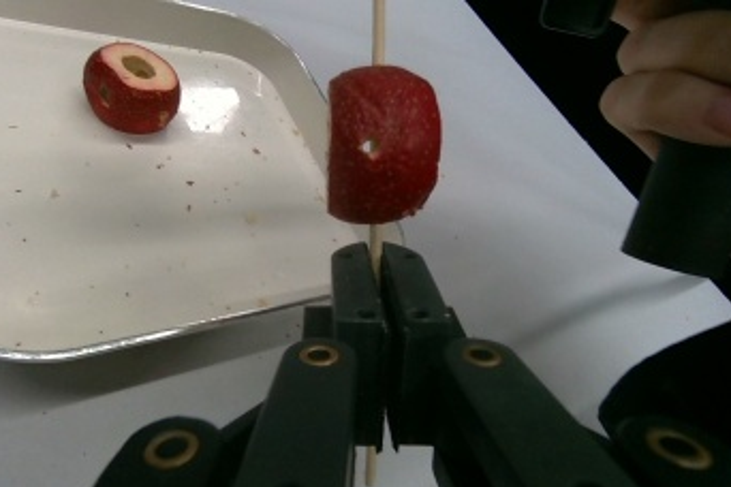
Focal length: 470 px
How far into the scene is the white tray, counting from the camera?

141mm

Width of the red cored fruit at (131, 82) greater than 20mm? (yes/no)

Yes

